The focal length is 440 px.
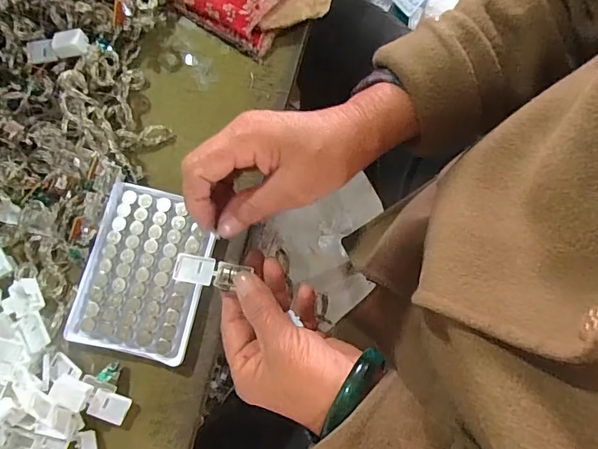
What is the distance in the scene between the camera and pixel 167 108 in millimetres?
392

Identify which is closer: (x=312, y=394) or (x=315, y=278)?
(x=312, y=394)

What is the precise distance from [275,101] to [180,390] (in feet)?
0.828

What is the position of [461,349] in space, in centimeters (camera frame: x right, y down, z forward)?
(8.2, 6.3, 22.2)

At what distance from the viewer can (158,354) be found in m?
0.334

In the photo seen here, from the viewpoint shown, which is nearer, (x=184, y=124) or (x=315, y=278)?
(x=184, y=124)

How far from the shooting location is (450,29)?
283 mm

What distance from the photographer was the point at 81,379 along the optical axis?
12.76 inches

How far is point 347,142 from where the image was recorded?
278 millimetres

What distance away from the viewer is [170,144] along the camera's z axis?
38.4cm

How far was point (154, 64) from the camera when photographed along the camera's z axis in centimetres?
40.1

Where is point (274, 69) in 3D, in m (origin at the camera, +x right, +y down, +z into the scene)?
(-0.022, -0.139, 0.396)

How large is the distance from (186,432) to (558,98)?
333 mm

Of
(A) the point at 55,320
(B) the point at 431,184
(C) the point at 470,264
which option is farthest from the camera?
(B) the point at 431,184

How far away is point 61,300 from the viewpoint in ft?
1.129

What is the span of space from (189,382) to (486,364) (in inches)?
8.81

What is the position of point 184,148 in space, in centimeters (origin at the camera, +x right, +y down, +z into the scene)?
(-9.9, -6.6, 38.4)

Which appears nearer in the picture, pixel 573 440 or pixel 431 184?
pixel 573 440

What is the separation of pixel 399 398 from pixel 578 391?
10.4 centimetres

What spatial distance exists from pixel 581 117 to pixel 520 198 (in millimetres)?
59

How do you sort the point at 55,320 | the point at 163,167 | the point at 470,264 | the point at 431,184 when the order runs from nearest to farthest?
the point at 470,264 → the point at 55,320 → the point at 163,167 → the point at 431,184

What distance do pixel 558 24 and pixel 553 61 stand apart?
0.89 inches

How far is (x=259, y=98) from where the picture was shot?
0.392m
